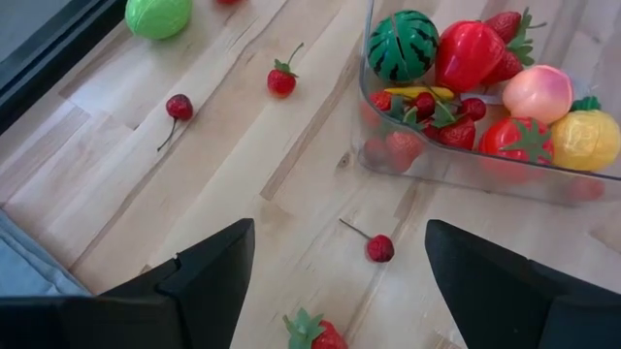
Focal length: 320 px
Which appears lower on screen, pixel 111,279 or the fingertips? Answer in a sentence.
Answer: In the picture, pixel 111,279 appears lower than the fingertips.
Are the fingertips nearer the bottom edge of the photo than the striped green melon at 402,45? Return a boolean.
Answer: True.
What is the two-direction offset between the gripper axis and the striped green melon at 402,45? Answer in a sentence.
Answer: The horizontal and vertical correction to target the striped green melon at 402,45 is 6.3 centimetres right and 7.0 centimetres up.
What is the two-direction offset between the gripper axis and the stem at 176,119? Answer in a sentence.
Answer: The horizontal and vertical correction to target the stem at 176,119 is 13.9 centimetres left and 0.6 centimetres up.
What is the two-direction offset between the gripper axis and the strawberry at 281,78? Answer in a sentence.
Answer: The horizontal and vertical correction to target the strawberry at 281,78 is 4.0 centimetres left and 4.3 centimetres up.
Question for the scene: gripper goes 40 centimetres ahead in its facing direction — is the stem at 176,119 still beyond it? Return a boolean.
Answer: False
